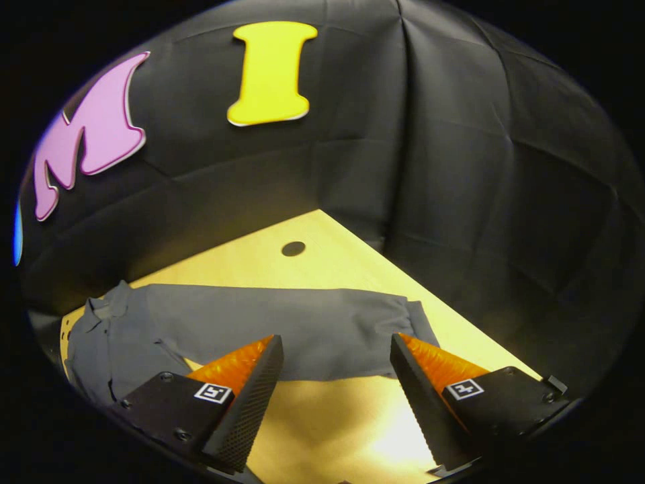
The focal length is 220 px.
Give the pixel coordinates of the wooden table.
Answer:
(319, 430)

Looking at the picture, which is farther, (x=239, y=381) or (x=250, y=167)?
(x=250, y=167)

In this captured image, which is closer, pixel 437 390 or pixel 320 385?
pixel 437 390

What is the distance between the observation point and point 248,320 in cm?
31.3

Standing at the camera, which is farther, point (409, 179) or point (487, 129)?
point (409, 179)

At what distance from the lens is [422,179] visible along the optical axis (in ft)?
1.563

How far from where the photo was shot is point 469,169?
15.32 inches

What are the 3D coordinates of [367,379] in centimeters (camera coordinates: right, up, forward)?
(5.5, -19.6, 21.5)

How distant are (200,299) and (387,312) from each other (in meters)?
0.343

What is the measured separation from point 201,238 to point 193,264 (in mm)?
74

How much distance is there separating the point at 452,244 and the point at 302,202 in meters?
0.429

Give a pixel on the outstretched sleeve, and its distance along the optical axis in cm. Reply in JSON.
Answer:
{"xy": [279, 327], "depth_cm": 30.0}

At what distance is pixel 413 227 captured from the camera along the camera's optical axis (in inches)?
22.17

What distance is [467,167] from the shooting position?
39.0cm

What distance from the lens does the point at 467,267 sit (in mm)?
514

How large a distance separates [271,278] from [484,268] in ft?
1.845

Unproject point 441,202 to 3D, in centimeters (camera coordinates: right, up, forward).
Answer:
(29.6, 11.6, 47.4)

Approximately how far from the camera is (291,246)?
47.8 centimetres

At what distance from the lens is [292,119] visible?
0.380 meters
